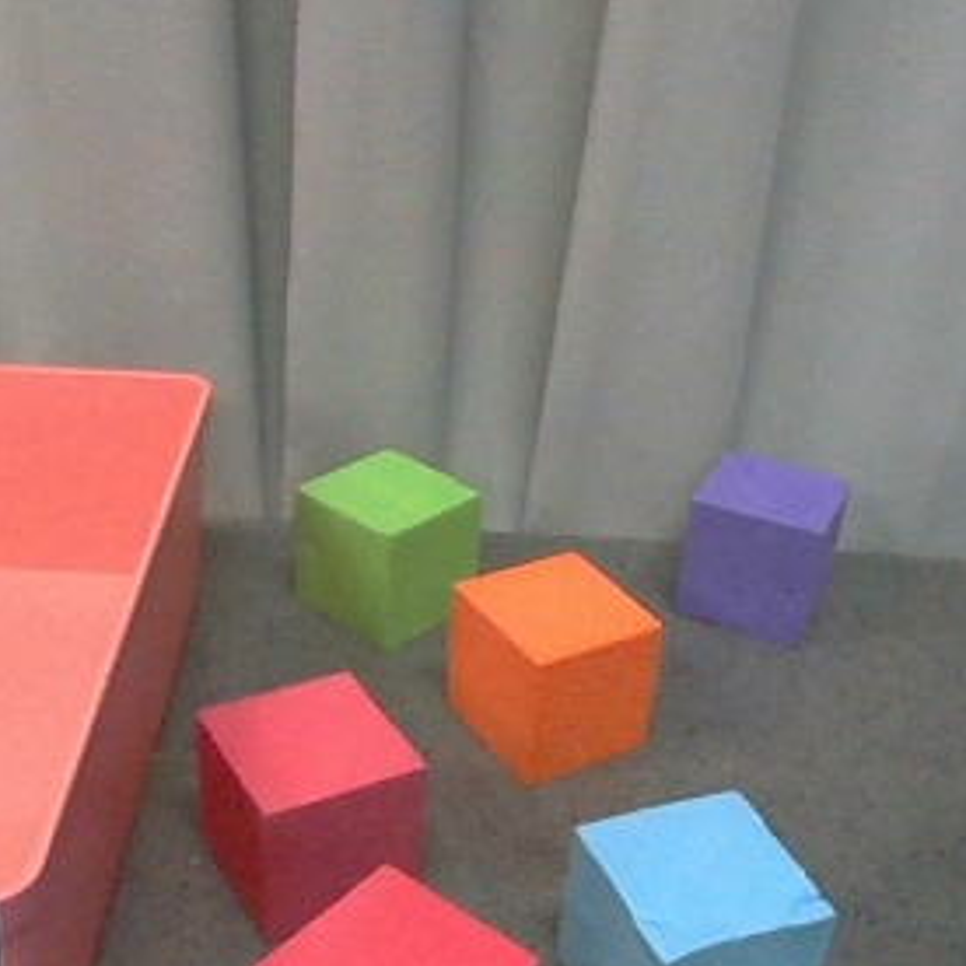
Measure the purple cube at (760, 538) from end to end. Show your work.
Physical size ≈ 8.1 cm
Opposite edges: (736, 627), (782, 462)
Size in pixels = √((782 - 736)² + (627 - 462)²) = 171 px
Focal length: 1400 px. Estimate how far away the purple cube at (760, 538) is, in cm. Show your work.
Depth = focal length × physical size / size in pixels = 1400 × 8.1 / 171 = 66.3 cm
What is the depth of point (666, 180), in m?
0.613
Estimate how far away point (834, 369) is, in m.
0.685
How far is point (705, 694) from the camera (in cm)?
61.5
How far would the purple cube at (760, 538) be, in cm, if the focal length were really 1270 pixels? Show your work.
Depth = focal length × physical size / size in pixels = 1270 × 8.1 / 171 = 60.2 cm
